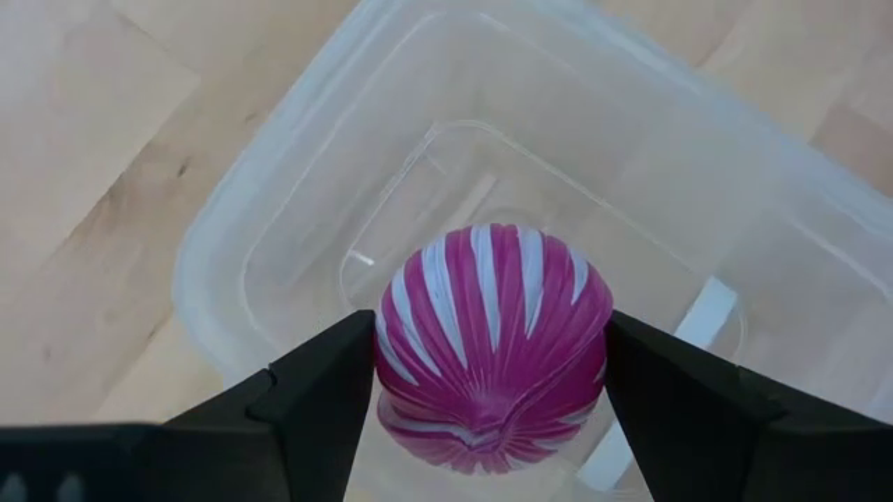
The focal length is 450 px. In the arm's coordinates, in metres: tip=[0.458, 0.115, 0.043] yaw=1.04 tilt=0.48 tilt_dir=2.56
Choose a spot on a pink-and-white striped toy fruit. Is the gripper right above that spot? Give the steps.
Pink-and-white striped toy fruit: pixel (494, 313)
Going straight down, the gripper lands at: (491, 333)
Error right in the picture ≈ -0.002 m
Error up in the picture ≈ 0.006 m
Picture right, in the arm's axes = (cos(yaw), sin(yaw)) = (cos(1.04), sin(1.04)) = (0.506, 0.862)
Picture up, in the arm's axes = (-sin(yaw), cos(yaw)) = (-0.862, 0.506)
Move = error right × picture right + error up × picture up = -0.002 × (0.506, 0.862) + 0.006 × (-0.862, 0.506) = (-0.006, 0.001) m
Target = tip + move = (0.458, 0.115) + (-0.006, 0.001) = (0.452, 0.116) m
Length of the move = √((-0.006)² + 0.001²) = 0.006 m
Lined up (within 0.02 m)? 0.006 < 0.02, so yes
